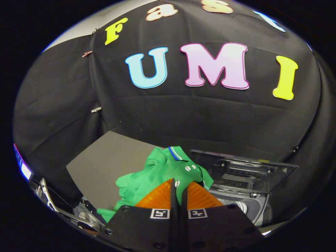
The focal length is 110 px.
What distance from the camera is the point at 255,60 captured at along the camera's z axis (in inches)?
14.00

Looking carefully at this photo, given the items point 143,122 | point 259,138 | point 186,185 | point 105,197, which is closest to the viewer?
point 186,185

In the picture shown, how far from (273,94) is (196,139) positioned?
2.173 ft

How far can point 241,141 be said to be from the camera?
0.663 m

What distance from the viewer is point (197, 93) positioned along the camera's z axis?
2.078 feet

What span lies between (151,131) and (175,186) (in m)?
0.896

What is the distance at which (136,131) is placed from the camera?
1085mm

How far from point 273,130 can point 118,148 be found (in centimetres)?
90.0

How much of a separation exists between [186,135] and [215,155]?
545 mm

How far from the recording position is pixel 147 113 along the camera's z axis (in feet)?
2.946

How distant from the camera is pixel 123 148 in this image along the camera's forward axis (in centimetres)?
41.9

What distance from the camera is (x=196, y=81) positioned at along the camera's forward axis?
597 millimetres

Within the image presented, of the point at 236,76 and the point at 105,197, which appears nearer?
the point at 105,197

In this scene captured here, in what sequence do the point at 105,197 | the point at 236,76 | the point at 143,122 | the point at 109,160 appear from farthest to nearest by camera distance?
the point at 143,122 → the point at 236,76 → the point at 109,160 → the point at 105,197

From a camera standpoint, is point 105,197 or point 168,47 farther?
point 168,47

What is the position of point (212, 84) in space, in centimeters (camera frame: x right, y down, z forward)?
(24.6, -27.2, 56.2)

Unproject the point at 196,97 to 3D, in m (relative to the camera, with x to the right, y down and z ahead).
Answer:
(0.169, -0.196, 0.655)

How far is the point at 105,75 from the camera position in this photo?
0.858 m

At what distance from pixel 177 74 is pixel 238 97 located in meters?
0.395

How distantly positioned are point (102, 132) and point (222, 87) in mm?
1250

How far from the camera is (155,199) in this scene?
85 mm

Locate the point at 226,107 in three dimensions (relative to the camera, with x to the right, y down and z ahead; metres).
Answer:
(0.346, -0.130, 0.596)

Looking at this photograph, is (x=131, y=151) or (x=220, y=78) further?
(x=220, y=78)
